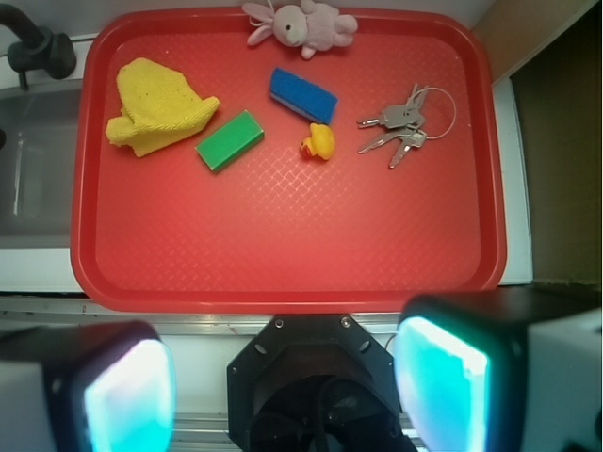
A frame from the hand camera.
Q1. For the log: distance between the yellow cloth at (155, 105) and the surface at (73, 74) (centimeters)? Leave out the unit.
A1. 12.2

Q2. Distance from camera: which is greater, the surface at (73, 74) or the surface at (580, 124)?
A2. surface at (73, 74)

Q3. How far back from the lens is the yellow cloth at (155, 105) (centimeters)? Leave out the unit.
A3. 26.9

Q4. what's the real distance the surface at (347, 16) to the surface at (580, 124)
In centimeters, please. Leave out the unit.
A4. 21.8

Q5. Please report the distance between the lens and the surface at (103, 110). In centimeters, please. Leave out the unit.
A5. 29.2

